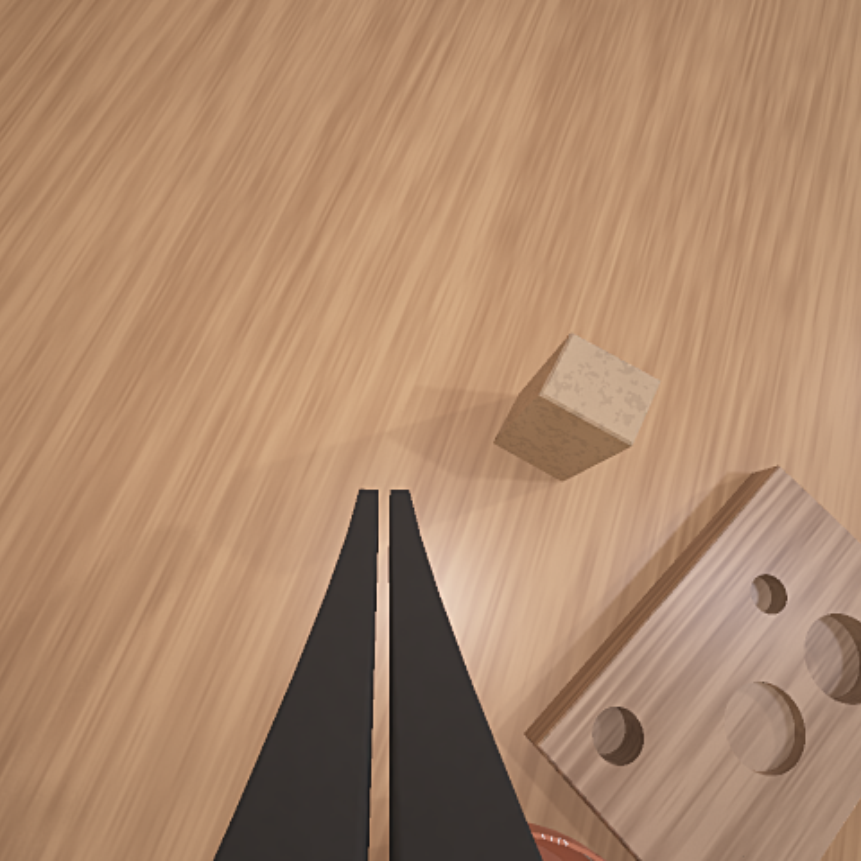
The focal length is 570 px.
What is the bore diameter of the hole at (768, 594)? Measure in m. 0.013 m
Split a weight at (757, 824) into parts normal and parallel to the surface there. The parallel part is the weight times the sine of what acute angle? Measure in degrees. 0°
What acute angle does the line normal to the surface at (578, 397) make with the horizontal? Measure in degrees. 90°
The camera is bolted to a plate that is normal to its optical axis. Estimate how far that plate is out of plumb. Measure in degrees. 73°
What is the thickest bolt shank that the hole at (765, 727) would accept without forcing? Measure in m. 0.026 m
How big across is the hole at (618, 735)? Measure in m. 0.016 m
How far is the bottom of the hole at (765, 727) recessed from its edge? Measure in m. 0.004 m
